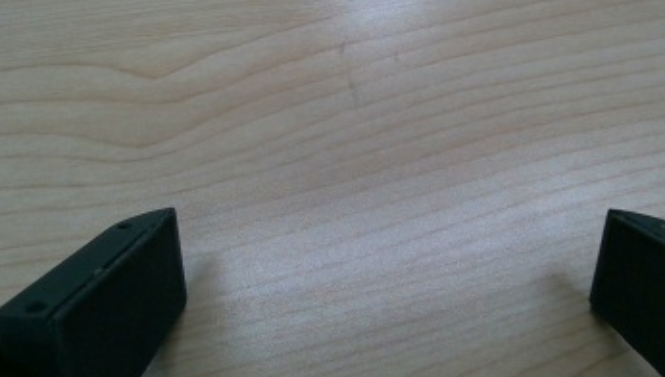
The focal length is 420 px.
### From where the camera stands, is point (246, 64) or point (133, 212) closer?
point (133, 212)

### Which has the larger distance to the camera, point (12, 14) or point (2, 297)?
point (12, 14)

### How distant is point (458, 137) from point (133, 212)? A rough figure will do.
9 centimeters

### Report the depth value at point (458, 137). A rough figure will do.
11 centimeters

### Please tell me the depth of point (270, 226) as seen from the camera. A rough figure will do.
11 centimeters

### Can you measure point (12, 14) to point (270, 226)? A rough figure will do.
12 centimeters

